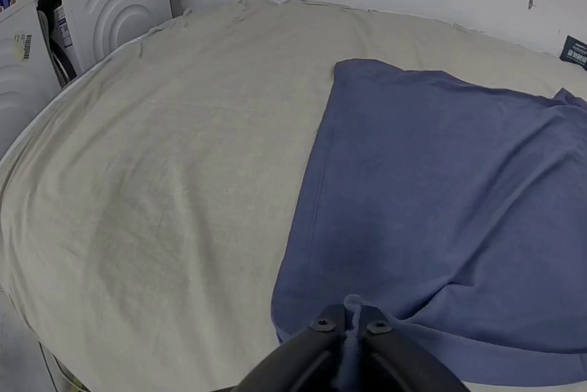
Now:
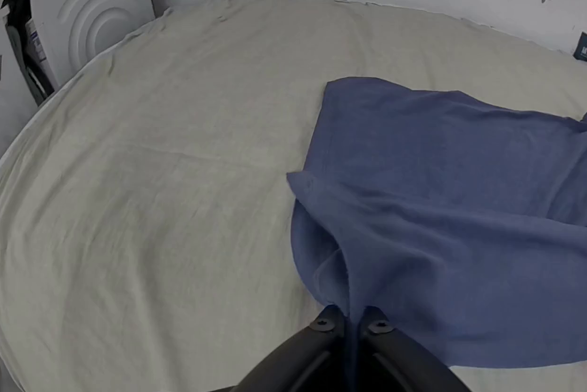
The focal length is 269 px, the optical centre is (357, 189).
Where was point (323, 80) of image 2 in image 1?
[333, 61]
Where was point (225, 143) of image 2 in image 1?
[256, 99]
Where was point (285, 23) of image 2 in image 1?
[297, 22]
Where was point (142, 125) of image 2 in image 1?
[181, 89]
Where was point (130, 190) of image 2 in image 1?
[174, 130]
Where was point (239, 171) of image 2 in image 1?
[269, 116]
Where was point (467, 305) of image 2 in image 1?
[445, 195]
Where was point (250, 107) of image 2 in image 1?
[274, 78]
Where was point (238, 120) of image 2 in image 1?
[266, 85]
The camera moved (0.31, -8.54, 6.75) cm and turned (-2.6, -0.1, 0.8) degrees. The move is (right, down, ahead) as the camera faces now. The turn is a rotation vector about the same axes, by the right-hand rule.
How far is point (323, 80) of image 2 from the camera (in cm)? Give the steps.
Match in image 1: (333, 61)
Lens distortion: too large to triangulate
Depth by eye ~ 34.8 cm
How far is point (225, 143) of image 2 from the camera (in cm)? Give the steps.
Match in image 1: (256, 99)
Lens distortion: too large to triangulate
Depth by eye ~ 26.3 cm
